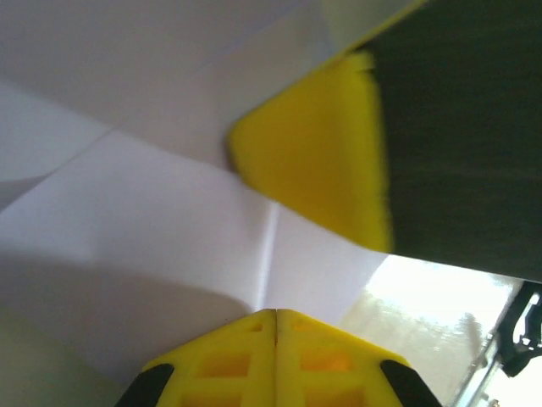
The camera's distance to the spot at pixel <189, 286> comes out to 8.4 cm.
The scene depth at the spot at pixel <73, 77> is 6.1 cm.
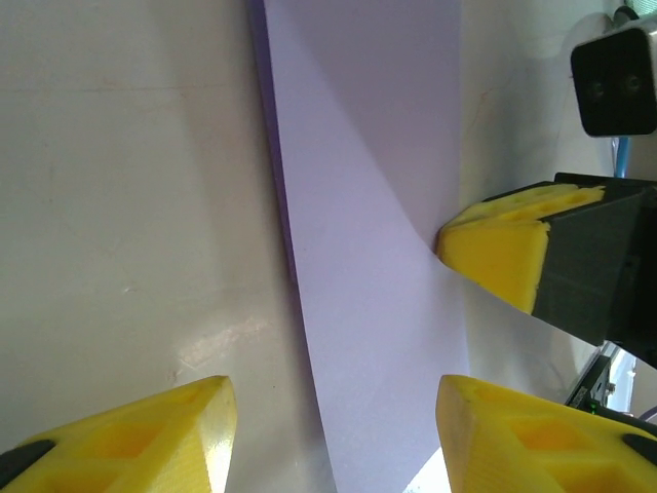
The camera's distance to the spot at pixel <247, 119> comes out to 10.5 cm.
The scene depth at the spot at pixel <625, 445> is 6.1 cm.
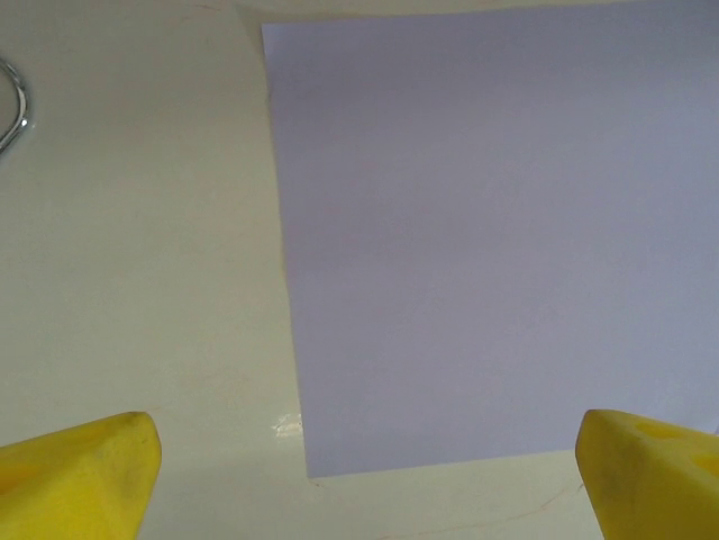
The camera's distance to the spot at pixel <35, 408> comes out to 19.4 cm.
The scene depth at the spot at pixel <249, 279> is 19.2 cm.
